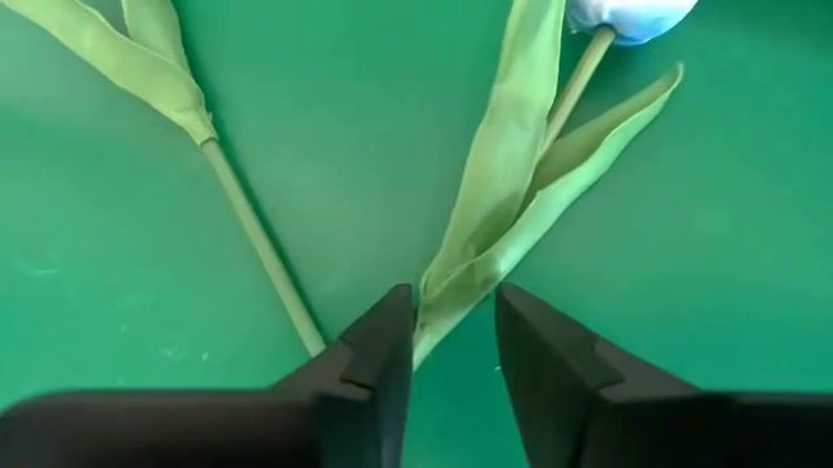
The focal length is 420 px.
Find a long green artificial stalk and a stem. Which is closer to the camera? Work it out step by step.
Long green artificial stalk: at (139, 60), depth ≈ 13.0 cm
Stem: at (605, 34), depth ≈ 11.0 cm
Comparison: 11.0 < 13.0
Answer: stem
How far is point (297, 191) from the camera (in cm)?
13.4
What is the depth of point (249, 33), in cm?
14.5
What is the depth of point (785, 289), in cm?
10.9
